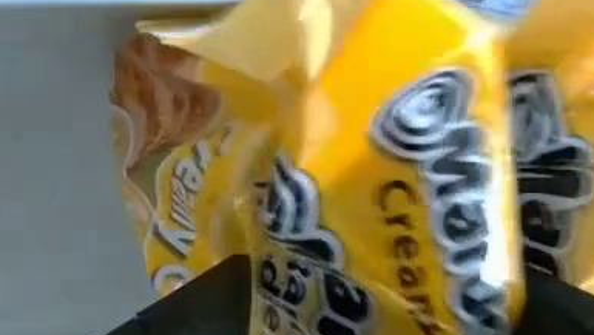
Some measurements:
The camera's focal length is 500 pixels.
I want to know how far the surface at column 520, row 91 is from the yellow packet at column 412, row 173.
approx. 0.032 m
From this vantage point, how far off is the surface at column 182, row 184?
approx. 0.107 m
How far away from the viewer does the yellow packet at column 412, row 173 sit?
approx. 0.073 m
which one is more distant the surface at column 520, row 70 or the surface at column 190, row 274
the surface at column 190, row 274
